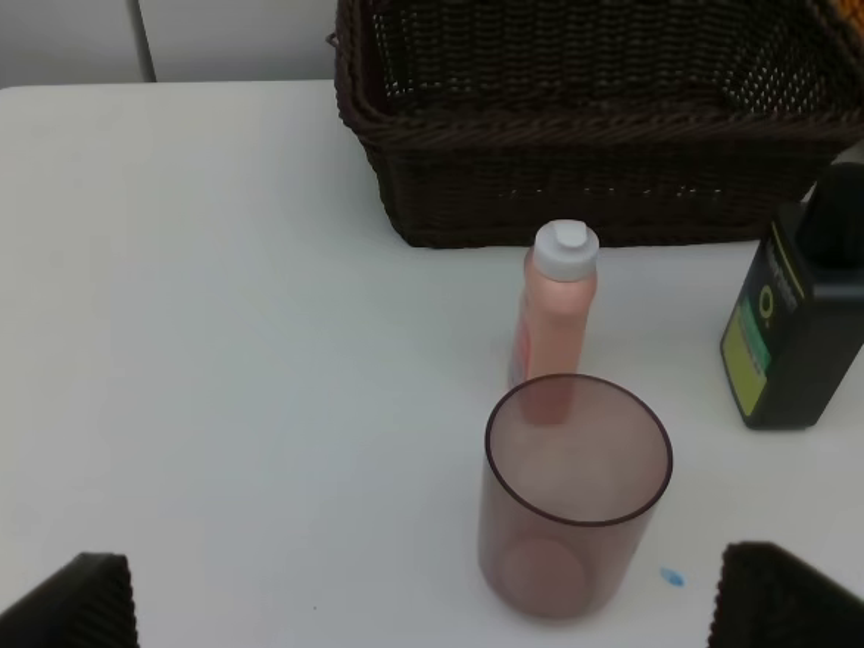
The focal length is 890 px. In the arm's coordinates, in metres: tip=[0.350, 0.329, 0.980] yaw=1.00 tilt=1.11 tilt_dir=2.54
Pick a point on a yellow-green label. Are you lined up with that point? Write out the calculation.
Yellow-green label: at (752, 330)
Going straight down, the gripper lands: below the image
Gap right in the image ≈ 0.185 m
Gap up in the image ≈ 0.240 m
Image right, in the arm's axes = (cos(yaw), sin(yaw)) = (cos(1.00), sin(1.00)) = (0.540, 0.841)
Image up, in the arm's axes = (-sin(yaw), cos(yaw)) = (-0.841, 0.540)
Move = gap right × image right + gap up × image up = 0.185 × (0.540, 0.841) + 0.240 × (-0.841, 0.540) = (-0.102, 0.285) m
New position = tip + move = (0.350, 0.329) + (-0.102, 0.285) = (0.248, 0.614) m
Length of the move = √((-0.102)² + 0.285²) = 0.303 m
Lined up (within 0.02 m)? 0.303 ≥ 0.02, so no
